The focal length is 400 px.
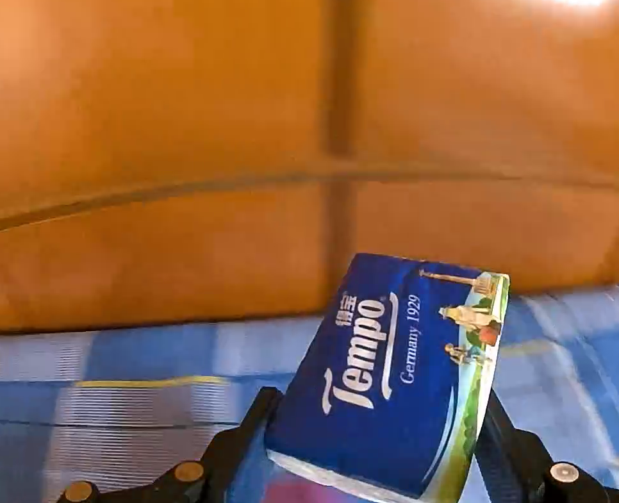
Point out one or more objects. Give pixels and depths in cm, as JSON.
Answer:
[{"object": "blue checked bedsheet", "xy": [57, 407], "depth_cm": 31.6}]

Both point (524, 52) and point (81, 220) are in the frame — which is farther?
point (81, 220)

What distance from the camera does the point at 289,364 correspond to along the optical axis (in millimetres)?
360

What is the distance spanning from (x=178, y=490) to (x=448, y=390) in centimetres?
6.7

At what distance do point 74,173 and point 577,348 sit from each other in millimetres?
537

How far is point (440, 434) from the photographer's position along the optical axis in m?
0.080

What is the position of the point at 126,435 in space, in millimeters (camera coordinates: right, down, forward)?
(-171, 157, 299)

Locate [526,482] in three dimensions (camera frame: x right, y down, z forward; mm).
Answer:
(42, 46, 60)

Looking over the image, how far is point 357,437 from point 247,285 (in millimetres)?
315

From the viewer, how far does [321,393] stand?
9.5cm

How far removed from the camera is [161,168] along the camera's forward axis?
11.91 inches

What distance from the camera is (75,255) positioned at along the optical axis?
34.3cm

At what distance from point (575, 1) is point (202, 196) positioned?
0.355 meters

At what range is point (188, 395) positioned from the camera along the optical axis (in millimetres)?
333

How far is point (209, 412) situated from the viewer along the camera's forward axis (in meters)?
0.320

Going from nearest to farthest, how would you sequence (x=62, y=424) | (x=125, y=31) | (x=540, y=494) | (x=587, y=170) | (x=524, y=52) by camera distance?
1. (x=540, y=494)
2. (x=125, y=31)
3. (x=524, y=52)
4. (x=62, y=424)
5. (x=587, y=170)

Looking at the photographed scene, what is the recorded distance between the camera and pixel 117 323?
0.405 m

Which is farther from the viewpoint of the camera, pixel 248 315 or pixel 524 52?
pixel 248 315
